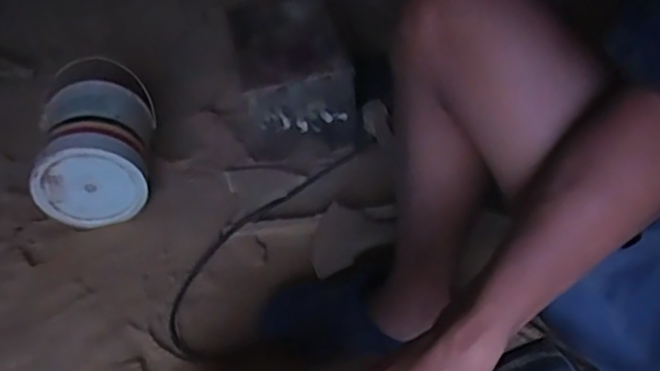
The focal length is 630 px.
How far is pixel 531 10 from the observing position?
48.0cm

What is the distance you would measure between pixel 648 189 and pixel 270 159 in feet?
2.69

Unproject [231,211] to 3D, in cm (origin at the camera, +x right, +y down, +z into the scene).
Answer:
(-17.0, 4.4, 107.9)

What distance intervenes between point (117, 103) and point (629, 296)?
853 millimetres

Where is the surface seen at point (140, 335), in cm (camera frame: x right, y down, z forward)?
(-27.0, 21.4, 89.4)

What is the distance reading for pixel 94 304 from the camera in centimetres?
93.6

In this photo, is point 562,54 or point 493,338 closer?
point 493,338

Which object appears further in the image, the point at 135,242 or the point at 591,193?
the point at 135,242

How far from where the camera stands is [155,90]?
135.5 centimetres

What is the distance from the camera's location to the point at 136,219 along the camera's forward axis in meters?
1.07

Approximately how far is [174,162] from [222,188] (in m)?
0.13

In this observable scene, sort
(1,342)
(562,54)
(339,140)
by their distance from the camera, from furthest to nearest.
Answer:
(339,140)
(1,342)
(562,54)

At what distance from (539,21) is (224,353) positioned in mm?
607

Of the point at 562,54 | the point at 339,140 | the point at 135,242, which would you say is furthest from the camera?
the point at 339,140

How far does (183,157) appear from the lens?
1192 mm

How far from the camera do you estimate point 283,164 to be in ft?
3.84

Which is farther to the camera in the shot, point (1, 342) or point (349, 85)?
point (349, 85)

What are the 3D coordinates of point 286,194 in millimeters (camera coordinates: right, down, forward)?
(-75, 16, 1094)

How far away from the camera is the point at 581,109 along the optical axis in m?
0.47

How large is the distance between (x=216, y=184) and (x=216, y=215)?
0.08 meters

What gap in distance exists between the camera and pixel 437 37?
47.7 cm

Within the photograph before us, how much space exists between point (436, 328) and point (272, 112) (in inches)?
28.71

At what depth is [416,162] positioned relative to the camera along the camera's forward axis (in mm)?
594
